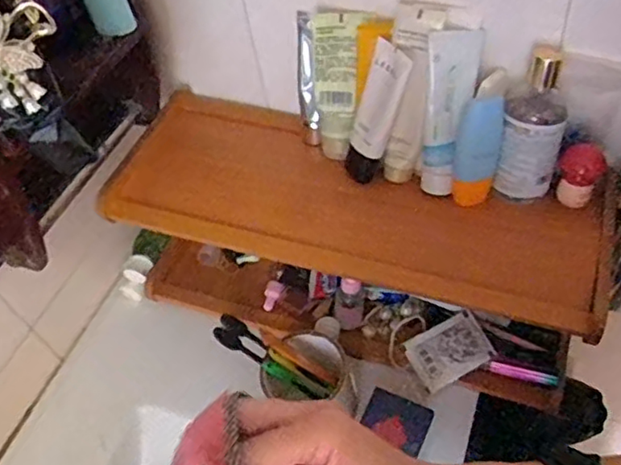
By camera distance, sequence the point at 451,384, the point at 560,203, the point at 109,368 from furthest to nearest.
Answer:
1. the point at 109,368
2. the point at 451,384
3. the point at 560,203

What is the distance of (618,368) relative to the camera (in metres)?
0.83

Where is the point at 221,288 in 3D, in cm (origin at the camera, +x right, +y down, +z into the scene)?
(-10.6, 6.7, 73.4)

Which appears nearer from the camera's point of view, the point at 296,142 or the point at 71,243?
the point at 296,142

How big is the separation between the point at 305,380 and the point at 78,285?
1.008 feet

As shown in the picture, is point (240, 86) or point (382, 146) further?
point (240, 86)

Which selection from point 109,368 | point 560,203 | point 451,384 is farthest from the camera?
point 109,368

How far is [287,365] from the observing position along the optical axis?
0.61 metres

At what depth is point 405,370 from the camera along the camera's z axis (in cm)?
65.7

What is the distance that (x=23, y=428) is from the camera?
685mm

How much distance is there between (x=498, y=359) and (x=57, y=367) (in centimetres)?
49.4

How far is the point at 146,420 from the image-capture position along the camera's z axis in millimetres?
687

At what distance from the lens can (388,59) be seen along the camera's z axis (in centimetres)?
54.3

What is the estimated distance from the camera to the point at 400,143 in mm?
581

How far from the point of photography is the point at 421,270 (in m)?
0.55

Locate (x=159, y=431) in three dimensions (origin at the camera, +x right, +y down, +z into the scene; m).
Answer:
(-0.166, 0.220, 0.686)

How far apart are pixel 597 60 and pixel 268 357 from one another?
0.40 metres

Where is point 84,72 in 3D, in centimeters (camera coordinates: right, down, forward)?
(-21.4, -15.3, 59.4)

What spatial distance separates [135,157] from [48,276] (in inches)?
7.15

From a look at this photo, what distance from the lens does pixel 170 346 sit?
28.64 inches

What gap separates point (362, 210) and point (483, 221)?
11.5 centimetres

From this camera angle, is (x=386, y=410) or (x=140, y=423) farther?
(x=140, y=423)

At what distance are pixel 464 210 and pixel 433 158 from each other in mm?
58
